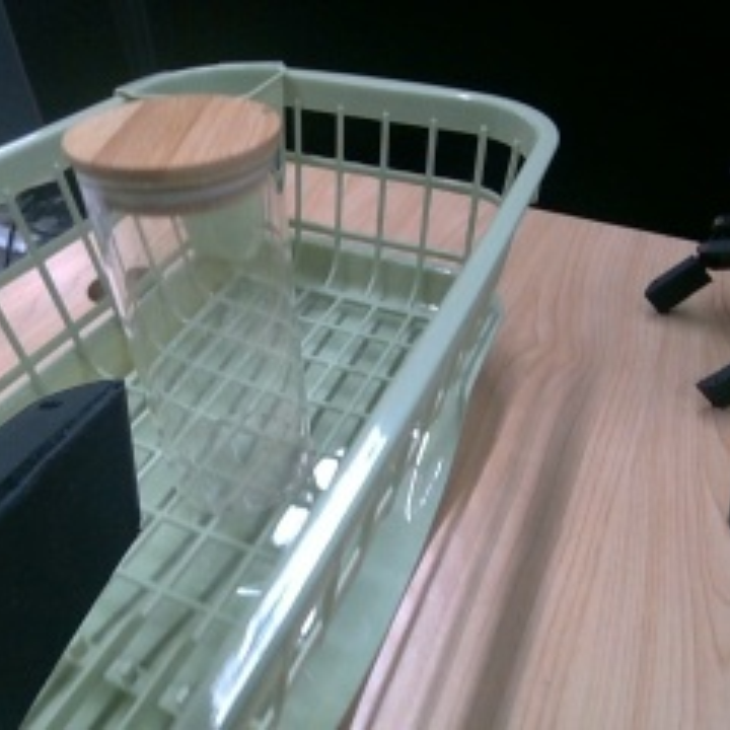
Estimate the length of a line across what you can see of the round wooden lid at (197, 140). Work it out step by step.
Physical size ~ 6.2 cm
Edges: (66, 153), (278, 132)
Size in pixels = sqrt((278 - 66)**2 + (153 - 132)**2) = 213 px
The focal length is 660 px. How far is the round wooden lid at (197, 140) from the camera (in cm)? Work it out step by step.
Depth = focal length * physical size / size in pixels = 660 * 6.2 / 213 = 19.2 cm
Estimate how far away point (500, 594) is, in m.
0.29
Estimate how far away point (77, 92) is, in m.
1.52
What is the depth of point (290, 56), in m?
1.54
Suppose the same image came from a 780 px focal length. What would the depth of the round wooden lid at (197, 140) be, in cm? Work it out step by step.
Depth = focal length * physical size / size in pixels = 780 * 6.2 / 213 = 22.7 cm
